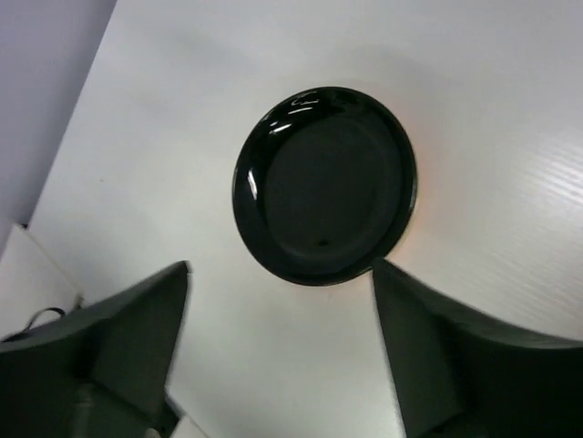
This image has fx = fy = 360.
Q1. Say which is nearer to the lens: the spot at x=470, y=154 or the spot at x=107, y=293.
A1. spot at x=470, y=154

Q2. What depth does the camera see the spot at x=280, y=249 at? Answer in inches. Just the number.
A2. 12.0

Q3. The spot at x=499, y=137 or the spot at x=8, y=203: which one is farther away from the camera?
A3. spot at x=8, y=203

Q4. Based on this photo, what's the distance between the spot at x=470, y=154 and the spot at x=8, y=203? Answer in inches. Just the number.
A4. 22.9

